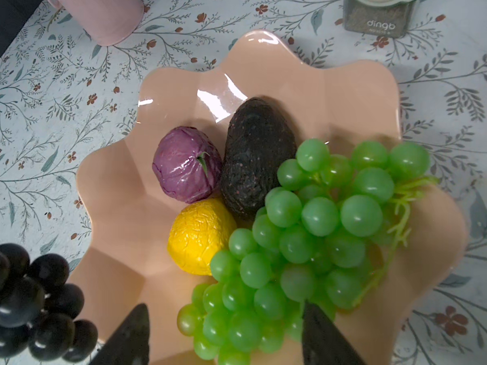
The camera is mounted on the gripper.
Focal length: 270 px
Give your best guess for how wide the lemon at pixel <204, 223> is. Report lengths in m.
Approximately 0.041 metres.
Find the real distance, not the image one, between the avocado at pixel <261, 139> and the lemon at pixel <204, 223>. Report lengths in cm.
The distance is about 6.7 centimetres.
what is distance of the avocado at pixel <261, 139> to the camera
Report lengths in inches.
I'd estimate 7.5 inches.
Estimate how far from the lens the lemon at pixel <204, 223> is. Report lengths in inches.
Somewhere near 7.4 inches.
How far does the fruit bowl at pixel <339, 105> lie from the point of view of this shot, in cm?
I'd estimate 19.9 centimetres.
